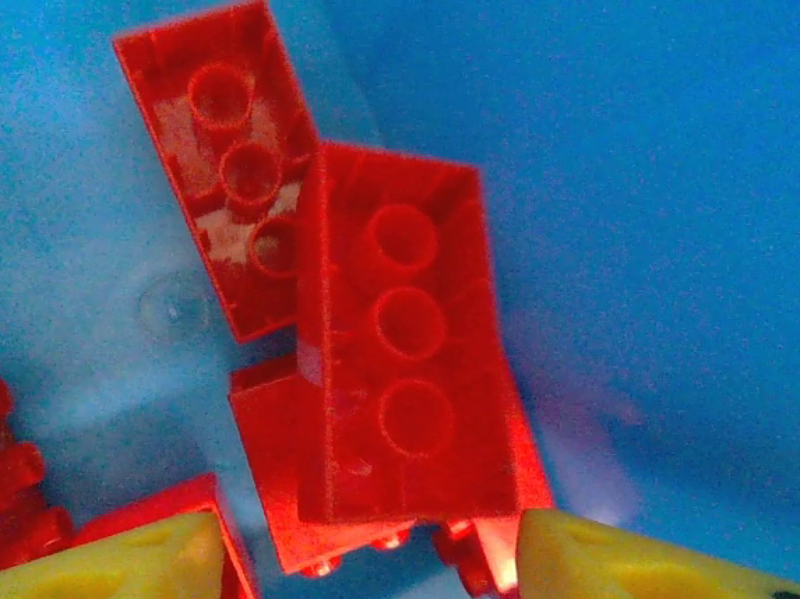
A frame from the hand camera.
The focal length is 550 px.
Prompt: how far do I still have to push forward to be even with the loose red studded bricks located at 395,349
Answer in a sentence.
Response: Depth-wise, along the approach, the loose red studded bricks located at 395,349 lies in front of the fingers by 13 millimeters.

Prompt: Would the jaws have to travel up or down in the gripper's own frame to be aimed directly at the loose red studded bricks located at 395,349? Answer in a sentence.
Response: In the end effector's frame, the vertical direction toward the loose red studded bricks located at 395,349 is up.

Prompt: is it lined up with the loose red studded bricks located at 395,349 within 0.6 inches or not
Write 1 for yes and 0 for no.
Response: 0

